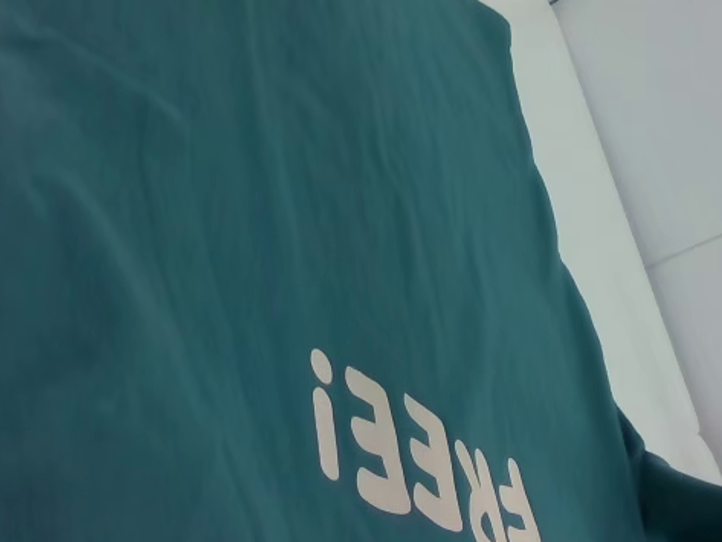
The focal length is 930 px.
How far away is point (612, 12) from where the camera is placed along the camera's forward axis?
1.13 metres

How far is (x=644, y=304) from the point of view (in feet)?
2.96

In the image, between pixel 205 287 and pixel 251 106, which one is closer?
pixel 205 287

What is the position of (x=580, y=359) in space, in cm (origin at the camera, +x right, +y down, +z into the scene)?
(14.3, 5.8, 60.7)

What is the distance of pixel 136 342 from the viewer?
0.24 metres

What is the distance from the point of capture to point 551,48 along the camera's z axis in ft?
3.46

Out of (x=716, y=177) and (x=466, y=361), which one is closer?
(x=466, y=361)

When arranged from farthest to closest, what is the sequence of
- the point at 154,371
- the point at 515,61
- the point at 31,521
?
the point at 515,61 > the point at 154,371 > the point at 31,521

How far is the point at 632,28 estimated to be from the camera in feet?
3.64

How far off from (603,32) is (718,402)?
0.47 meters

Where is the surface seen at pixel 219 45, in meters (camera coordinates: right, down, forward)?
(-0.056, -0.089, 0.372)

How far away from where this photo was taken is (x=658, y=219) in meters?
1.00

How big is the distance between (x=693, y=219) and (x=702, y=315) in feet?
0.35

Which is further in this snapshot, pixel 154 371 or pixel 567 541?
pixel 567 541

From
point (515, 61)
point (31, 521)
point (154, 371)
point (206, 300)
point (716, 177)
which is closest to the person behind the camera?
point (31, 521)

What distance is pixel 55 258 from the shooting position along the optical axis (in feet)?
0.75

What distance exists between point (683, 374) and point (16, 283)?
2.703 ft

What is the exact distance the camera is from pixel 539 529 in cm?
43.8

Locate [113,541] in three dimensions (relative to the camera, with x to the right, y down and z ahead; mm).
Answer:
(-56, 61, 207)

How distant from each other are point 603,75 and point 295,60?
761mm

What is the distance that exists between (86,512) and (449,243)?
323mm

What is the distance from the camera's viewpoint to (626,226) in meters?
0.99

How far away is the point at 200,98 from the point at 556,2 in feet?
3.08
